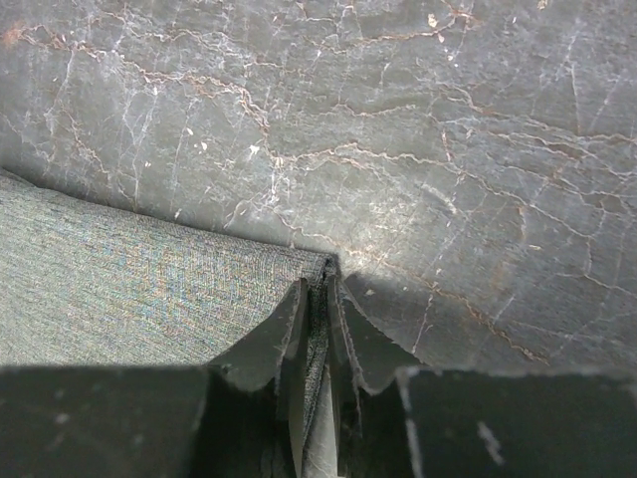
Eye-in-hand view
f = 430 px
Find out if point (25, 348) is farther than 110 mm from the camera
Yep.
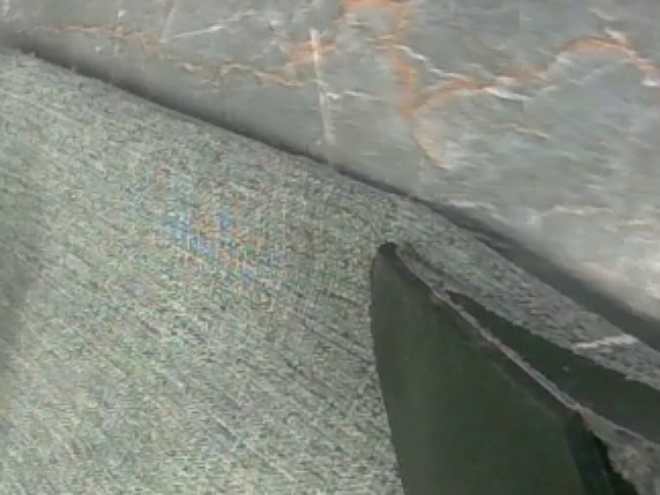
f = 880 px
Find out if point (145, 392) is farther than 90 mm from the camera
Yep.
